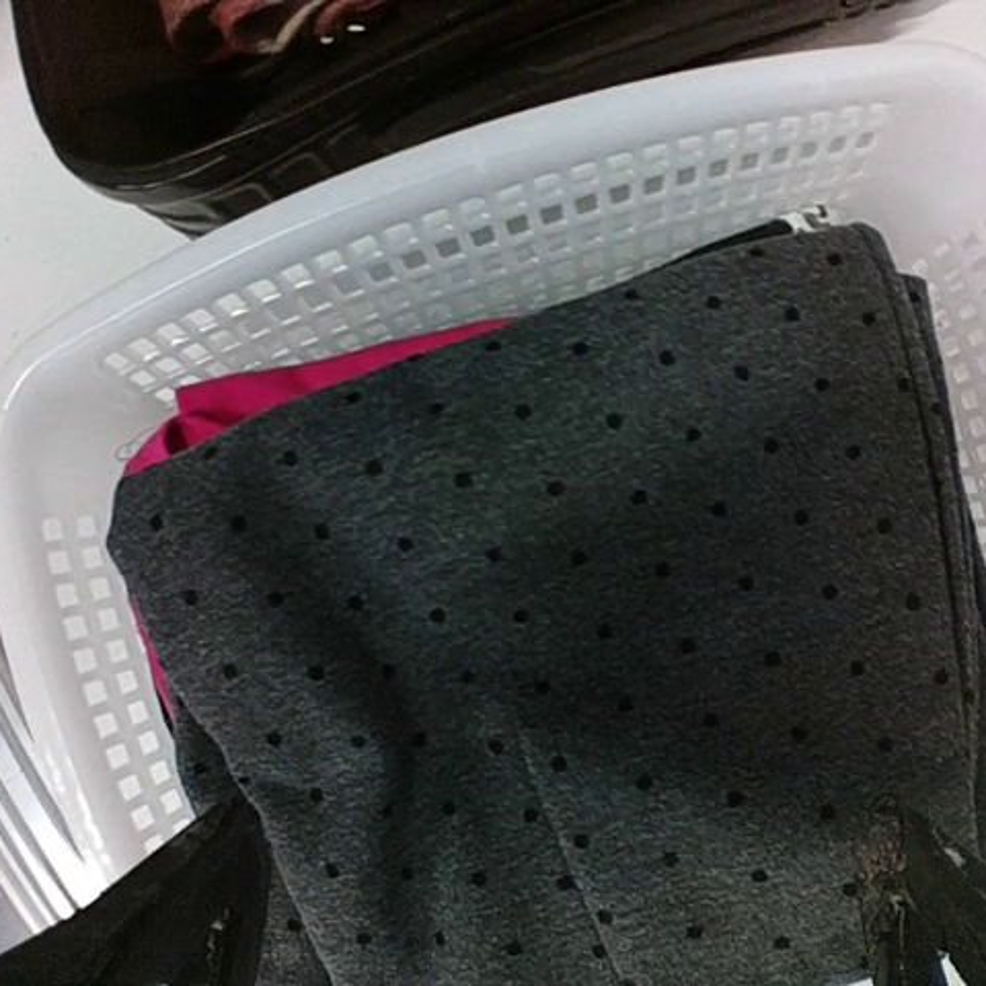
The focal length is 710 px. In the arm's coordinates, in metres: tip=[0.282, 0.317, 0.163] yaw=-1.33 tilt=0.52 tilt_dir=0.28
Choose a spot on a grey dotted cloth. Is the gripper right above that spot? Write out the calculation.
Grey dotted cloth: pixel (588, 617)
Going straight down, the gripper lands at: (562, 718)
Offset right in the picture ≈ 0.007 m
Offset up in the picture ≈ 0.025 m
Picture right, in the arm's axes = (cos(yaw), sin(yaw)) = (cos(-1.33), sin(-1.33)) = (0.238, -0.971)
Picture up, in the arm's axes = (-sin(yaw), cos(yaw)) = (0.971, 0.238)
Move = offset right * picture right + offset up * picture up = 0.007 * (0.238, -0.971) + 0.025 * (0.971, 0.238) = (0.026, -0.001) m
New position = tip + move = (0.282, 0.317) + (0.026, -0.001) = (0.308, 0.316) m
Length of the move = sqrt(0.026^2 + (-0.001)^2) = 0.026 m
Lined up (within 0.02 m)? 0.026 >= 0.02, so no
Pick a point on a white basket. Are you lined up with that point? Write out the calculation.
White basket: pixel (526, 194)
Going straight down, the gripper lands at: (562, 718)
Offset right in the picture ≈ -0.007 m
Offset up in the picture ≈ 0.138 m
Picture right, in the arm's axes = (cos(yaw), sin(yaw)) = (cos(-1.33), sin(-1.33)) = (0.238, -0.971)
Picture up, in the arm's axes = (-sin(yaw), cos(yaw)) = (0.971, 0.238)
Move = offset right * picture right + offset up * picture up = -0.007 * (0.238, -0.971) + 0.138 * (0.971, 0.238) = (0.132, 0.040) m
New position = tip + move = (0.282, 0.317) + (0.132, 0.040) = (0.414, 0.357) m
Length of the move = sqrt(0.132^2 + 0.040^2) = 0.138 m
Lined up (within 0.02 m)? 0.138 >= 0.02, so no
